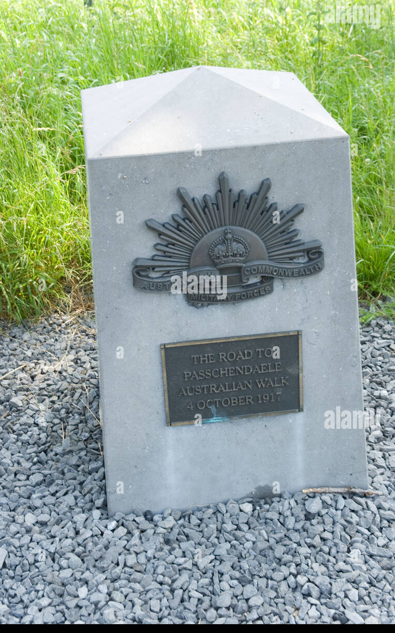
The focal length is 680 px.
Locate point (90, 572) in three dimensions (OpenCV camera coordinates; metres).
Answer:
(-0.39, 0.94, 2.53)

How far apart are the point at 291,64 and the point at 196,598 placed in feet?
13.8

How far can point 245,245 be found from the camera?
8.22 ft

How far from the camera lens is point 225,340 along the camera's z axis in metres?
2.65

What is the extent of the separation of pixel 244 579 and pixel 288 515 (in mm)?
372

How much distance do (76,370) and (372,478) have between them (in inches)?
65.3

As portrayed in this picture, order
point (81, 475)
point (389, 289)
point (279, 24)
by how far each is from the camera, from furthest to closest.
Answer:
1. point (279, 24)
2. point (389, 289)
3. point (81, 475)

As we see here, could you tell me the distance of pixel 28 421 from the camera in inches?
133

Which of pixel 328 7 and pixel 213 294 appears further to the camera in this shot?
pixel 328 7

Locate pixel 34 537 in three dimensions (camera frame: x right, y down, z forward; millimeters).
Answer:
(-639, 863, 2686)

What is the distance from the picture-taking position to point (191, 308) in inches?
102

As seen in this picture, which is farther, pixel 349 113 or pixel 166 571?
pixel 349 113

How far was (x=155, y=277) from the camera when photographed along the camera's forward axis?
252 centimetres

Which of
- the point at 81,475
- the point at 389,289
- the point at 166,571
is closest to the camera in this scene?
the point at 166,571

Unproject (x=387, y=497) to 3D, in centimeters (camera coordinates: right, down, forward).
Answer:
(79, 75, 286)

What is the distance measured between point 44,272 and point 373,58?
326 centimetres

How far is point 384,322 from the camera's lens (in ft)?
13.1

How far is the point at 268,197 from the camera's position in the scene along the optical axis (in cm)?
250

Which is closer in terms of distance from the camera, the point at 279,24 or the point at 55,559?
the point at 55,559

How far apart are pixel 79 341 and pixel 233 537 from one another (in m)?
1.69

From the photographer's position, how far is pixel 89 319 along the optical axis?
4.11m

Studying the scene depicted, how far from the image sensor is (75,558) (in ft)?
8.45

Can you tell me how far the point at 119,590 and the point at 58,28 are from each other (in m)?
4.58
